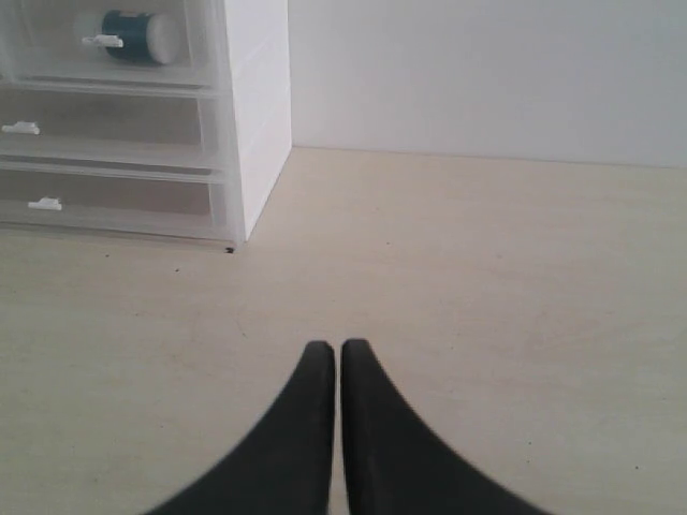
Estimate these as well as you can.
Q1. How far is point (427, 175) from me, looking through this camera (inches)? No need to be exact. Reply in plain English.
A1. Point (427, 175) appears at a camera distance of 25 inches.

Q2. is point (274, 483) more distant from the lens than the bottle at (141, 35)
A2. no

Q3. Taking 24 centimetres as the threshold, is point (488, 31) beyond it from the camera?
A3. yes

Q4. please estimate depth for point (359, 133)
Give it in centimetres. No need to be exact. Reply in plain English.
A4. From where the picture was taken, point (359, 133) is about 66 centimetres away.

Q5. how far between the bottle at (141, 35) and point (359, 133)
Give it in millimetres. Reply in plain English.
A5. distance from the bottle at (141, 35) to point (359, 133) is roughly 315 millimetres

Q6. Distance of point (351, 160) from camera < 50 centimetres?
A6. no

